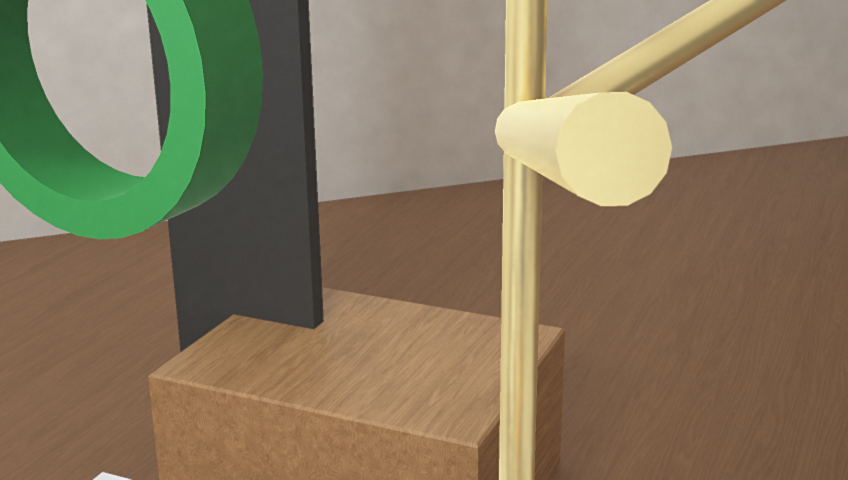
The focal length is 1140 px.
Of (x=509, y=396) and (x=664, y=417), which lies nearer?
(x=509, y=396)

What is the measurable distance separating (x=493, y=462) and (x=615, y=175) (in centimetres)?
148.4

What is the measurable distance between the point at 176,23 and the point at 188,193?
4.6 cm

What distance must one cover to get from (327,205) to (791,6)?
5.165 ft

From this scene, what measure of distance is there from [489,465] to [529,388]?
132.6 cm

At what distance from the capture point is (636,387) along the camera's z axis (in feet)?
7.116

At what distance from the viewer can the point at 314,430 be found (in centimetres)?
160.3

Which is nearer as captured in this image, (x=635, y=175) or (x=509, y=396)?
(x=635, y=175)

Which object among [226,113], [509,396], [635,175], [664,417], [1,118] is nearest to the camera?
[635,175]

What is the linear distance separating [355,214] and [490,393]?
152.1 cm

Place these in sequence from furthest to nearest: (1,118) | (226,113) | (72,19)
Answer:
(72,19)
(1,118)
(226,113)

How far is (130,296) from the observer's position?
2597 millimetres

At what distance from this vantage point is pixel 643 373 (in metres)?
2.222

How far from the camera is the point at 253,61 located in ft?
0.988

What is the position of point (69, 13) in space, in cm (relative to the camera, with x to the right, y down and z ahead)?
(-87.3, -55.8, 280.4)

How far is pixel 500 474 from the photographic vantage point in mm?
271

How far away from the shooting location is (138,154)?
297.9 centimetres

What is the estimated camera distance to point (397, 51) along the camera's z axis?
3.127 metres

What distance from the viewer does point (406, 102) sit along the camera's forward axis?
3.187 m

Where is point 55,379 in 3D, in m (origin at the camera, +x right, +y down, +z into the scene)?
(-0.720, 0.273, 2.225)

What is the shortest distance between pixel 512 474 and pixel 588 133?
160mm

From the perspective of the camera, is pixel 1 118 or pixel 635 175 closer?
pixel 635 175

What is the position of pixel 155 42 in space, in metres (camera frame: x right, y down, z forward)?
(-0.418, -0.307, 1.771)
